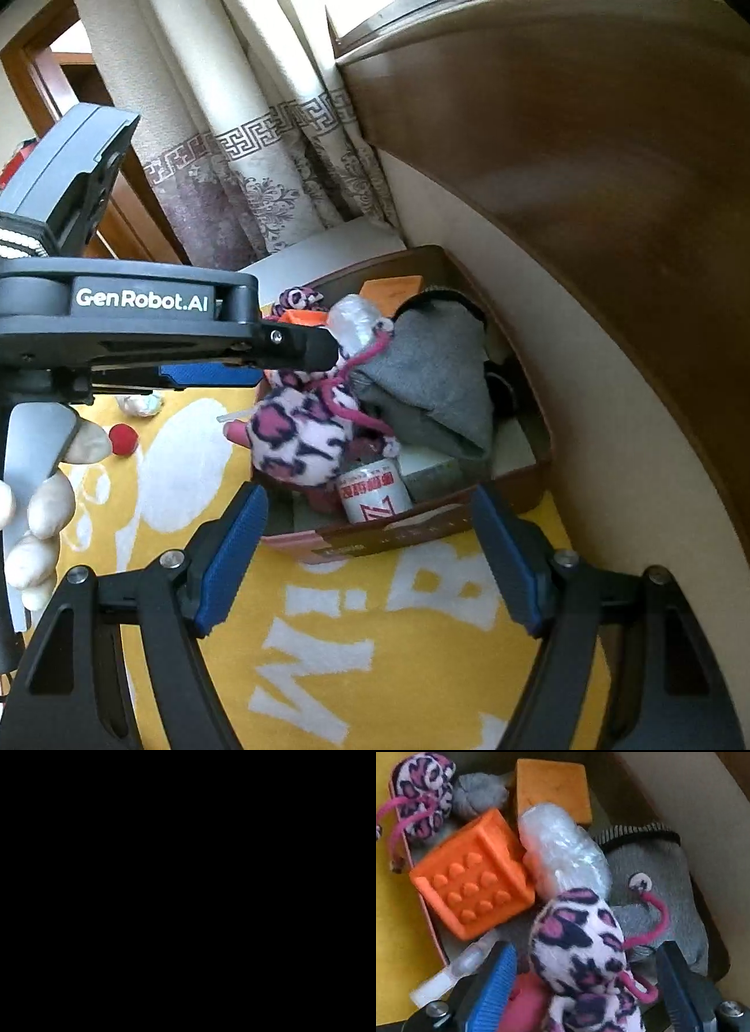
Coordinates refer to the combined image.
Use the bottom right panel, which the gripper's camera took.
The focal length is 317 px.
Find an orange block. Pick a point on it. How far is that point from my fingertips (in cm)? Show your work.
Where the fingertips would meet: at (586, 948), depth: about 13.1 cm
Orange block: at (553, 790), depth: about 21.9 cm
Ahead = object depth - fingertip depth = 21.9 - 13.1 = 8.8 cm
Right of the fingertips: about -2.3 cm
Down from the fingertips: about -8.8 cm
Total distance = sqrt(ahead^2 + right^2 + down^2) = sqrt(8.8^2 + (-2.3)^2 + (-8.8)^2) = 12.7 cm
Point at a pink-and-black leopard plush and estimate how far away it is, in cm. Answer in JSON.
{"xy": [582, 967], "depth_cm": 12.1}
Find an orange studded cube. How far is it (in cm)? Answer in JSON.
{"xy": [474, 884], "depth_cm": 16.1}
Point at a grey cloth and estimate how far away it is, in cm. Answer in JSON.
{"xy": [658, 884], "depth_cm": 17.5}
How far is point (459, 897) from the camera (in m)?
0.16
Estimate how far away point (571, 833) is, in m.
0.17
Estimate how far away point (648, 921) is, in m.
0.15
